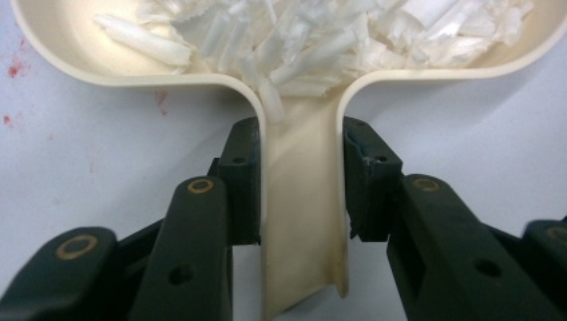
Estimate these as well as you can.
<question>Which one's further back, the point at (478, 20) or the point at (19, 181)?</question>
<answer>point at (19, 181)</answer>
<question>how far is it the point at (478, 20) to the shreds at (301, 39)
Measure in cm. A rough figure will do. Digits only.</question>
<answer>6</answer>
<question>What is the distance between the camera and the shreds at (301, 39)? Measure in cm. A rough figure will do. Digits only.</question>
<answer>9</answer>
<question>Tell me how far into the scene the point at (265, 78) sits, measured from the camera. Measure in cm. A rough figure will do. Digits only.</question>
<answer>9</answer>
<question>Distance, the point at (233, 169) to the point at (39, 16)? Measure in cm. A rough figure will do. Digits only.</question>
<answer>8</answer>
